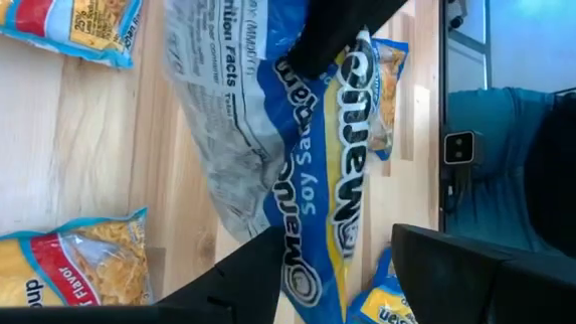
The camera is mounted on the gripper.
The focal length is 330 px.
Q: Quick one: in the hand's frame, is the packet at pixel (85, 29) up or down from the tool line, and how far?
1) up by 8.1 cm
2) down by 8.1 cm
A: 1) up by 8.1 cm
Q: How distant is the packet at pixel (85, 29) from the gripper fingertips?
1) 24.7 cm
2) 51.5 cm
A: 1) 24.7 cm
